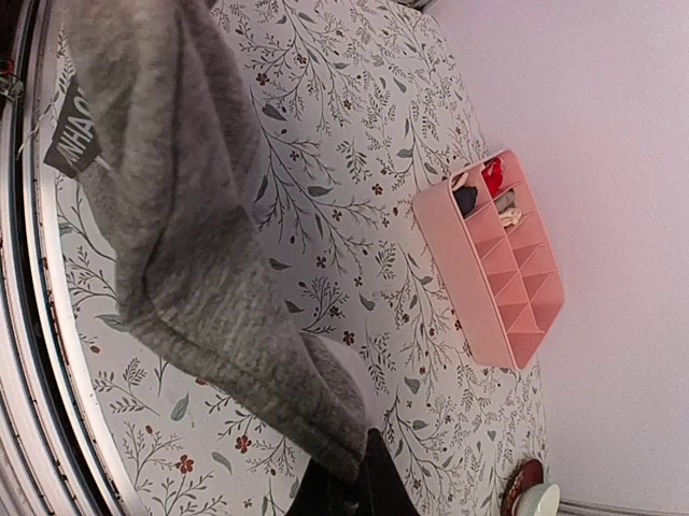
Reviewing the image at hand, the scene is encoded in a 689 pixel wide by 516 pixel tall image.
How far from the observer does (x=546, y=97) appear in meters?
0.549

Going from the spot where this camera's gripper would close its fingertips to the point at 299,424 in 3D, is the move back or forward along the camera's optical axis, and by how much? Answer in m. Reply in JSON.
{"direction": "back", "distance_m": 0.019}

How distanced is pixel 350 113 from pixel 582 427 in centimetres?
73.9

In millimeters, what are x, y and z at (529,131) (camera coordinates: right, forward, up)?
(338, 595, 229)

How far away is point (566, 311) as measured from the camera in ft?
1.973

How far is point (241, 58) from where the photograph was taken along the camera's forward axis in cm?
39.7

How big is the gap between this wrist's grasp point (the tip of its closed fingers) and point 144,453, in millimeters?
287

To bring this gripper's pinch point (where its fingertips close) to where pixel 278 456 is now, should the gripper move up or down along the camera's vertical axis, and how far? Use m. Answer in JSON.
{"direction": "down", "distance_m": 0.159}

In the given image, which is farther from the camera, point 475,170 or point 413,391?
point 475,170

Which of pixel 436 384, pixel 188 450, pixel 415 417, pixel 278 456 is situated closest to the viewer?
pixel 188 450

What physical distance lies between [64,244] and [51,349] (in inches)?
3.79

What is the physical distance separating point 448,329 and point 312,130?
0.334 metres

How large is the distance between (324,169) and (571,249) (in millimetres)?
463

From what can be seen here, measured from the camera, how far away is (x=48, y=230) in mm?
254

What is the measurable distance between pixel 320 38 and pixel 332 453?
0.541 m

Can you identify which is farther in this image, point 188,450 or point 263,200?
point 263,200

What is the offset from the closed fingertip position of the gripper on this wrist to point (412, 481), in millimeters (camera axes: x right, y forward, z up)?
(90, 339, -258)

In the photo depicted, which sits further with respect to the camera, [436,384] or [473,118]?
[473,118]

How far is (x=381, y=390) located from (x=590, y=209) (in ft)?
1.520

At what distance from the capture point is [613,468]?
0.530 m

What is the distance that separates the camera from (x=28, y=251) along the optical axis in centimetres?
24.5

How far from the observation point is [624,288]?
1.651ft

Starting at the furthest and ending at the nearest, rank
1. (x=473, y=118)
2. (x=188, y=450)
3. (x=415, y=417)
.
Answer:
1. (x=473, y=118)
2. (x=415, y=417)
3. (x=188, y=450)

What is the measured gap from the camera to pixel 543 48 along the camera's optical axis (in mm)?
524

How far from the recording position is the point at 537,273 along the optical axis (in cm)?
61.5

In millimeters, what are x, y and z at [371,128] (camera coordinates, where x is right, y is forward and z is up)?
(36, 497, 180)

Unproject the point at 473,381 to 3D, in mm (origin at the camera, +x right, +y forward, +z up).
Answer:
(200, 531, -198)
